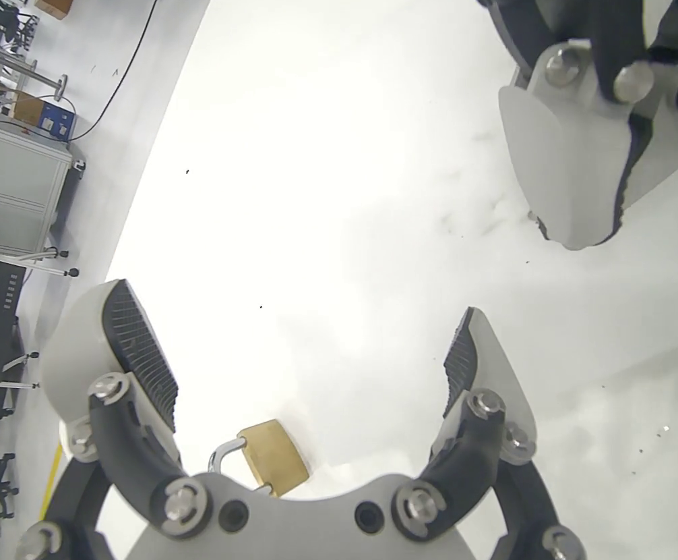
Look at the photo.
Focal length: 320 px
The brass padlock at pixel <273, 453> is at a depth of 0.195 metres.
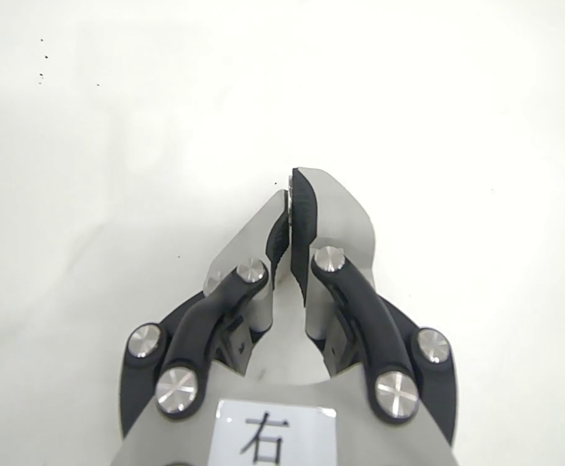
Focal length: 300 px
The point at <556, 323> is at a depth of 0.166 metres.
